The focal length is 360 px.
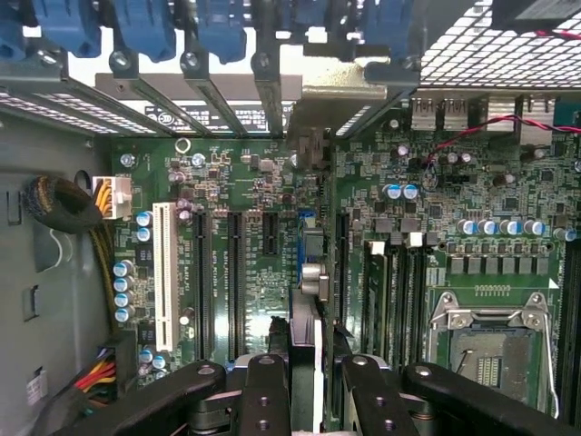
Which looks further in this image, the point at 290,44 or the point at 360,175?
the point at 360,175

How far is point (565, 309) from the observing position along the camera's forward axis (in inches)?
8.59

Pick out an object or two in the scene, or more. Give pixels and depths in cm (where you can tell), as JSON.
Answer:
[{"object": "CPU socket", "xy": [487, 350], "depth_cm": 21.9}, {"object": "gpu", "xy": [309, 272]}]

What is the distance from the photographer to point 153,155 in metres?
0.21

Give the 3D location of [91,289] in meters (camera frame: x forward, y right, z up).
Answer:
(0.201, -0.113, -0.038)

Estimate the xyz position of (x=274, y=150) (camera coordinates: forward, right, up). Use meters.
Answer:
(0.210, -0.009, 0.042)

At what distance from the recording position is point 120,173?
21.0 cm

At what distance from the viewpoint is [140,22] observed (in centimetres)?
8.6

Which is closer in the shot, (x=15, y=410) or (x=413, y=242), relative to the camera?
(x=15, y=410)

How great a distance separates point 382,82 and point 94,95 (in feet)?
0.31

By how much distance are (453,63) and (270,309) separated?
159mm

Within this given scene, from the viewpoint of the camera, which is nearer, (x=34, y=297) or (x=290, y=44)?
(x=290, y=44)

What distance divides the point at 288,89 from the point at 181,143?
11.3cm

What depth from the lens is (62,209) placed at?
15.4 cm

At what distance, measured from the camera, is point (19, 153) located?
14.8cm

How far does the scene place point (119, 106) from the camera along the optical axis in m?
0.14

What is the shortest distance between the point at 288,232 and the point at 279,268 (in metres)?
0.02

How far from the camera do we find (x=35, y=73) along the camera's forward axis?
10.0 centimetres
